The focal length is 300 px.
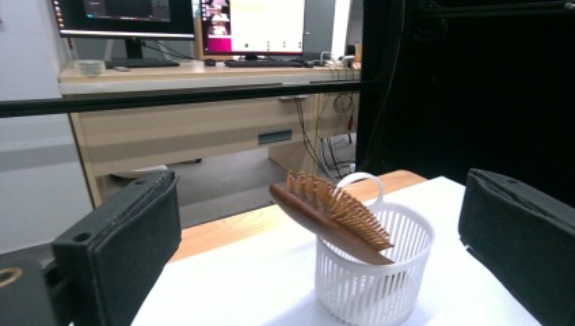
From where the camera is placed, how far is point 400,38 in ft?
4.446

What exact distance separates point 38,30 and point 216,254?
1.112 m

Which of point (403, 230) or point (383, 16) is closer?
point (403, 230)

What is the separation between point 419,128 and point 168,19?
1.428 m

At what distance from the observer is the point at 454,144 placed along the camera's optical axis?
4.652ft

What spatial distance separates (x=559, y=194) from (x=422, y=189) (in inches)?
34.61

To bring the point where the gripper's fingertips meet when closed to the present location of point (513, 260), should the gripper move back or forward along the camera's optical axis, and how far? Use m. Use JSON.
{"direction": "back", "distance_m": 0.040}

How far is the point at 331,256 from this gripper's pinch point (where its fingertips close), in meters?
0.201

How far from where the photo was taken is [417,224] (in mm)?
354

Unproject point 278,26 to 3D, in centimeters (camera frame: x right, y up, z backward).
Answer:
(-5.5, 80.2, -172.6)

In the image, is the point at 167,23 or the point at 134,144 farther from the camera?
the point at 167,23

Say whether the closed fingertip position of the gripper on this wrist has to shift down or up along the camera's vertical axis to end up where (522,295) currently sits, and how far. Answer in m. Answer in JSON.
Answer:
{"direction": "down", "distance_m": 0.025}

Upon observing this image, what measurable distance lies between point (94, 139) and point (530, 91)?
5.670 feet

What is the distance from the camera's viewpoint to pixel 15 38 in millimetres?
976

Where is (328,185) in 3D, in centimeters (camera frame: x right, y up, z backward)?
(3.3, -1.8, -24.2)

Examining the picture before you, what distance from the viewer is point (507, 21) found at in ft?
3.656

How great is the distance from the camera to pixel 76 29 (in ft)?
4.449

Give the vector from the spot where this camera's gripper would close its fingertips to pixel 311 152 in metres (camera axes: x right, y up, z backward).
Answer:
(0.132, 0.070, -1.690)

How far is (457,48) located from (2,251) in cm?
209.9

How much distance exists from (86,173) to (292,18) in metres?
1.358

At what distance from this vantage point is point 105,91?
3.679 feet

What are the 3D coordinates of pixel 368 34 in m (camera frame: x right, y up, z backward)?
(0.374, 0.599, -1.369)

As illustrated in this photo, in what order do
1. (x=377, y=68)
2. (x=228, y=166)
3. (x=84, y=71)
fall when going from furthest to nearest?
(x=228, y=166)
(x=377, y=68)
(x=84, y=71)

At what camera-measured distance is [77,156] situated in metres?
1.173

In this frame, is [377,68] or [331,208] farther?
[377,68]

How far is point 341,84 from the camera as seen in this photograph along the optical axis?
4.392ft

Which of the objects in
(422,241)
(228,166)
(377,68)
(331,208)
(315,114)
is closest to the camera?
(331,208)
